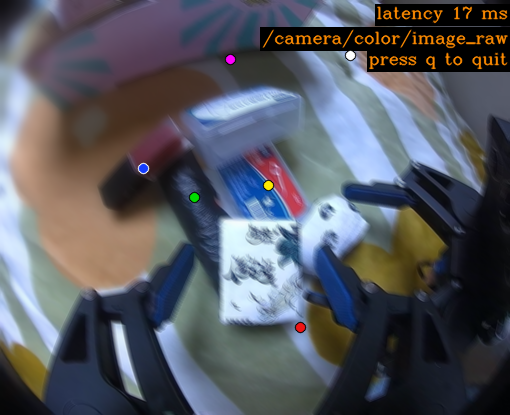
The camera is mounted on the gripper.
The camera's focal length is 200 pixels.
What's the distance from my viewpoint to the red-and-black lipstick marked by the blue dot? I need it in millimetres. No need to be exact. 121
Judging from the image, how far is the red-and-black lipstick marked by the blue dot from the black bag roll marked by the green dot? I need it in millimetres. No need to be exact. 43
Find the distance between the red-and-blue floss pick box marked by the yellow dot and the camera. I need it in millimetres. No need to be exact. 144
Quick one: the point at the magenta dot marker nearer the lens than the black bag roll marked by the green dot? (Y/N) N.
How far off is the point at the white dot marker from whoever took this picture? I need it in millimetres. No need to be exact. 237
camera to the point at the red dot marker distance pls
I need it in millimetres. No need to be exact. 133
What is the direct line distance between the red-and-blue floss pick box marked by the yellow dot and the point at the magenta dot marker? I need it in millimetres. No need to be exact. 155
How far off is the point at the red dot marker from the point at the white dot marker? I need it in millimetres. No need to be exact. 391
